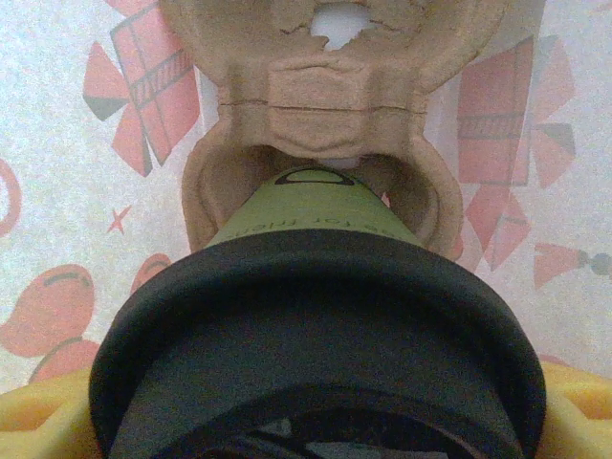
the on-screen vertical direction for getting the brown pulp cup carrier at <324, 96> to the takeout coffee at <316, 306> is down
the depth move for the brown pulp cup carrier at <324, 96> to reach the takeout coffee at <316, 306>, relative to the camera, is closer
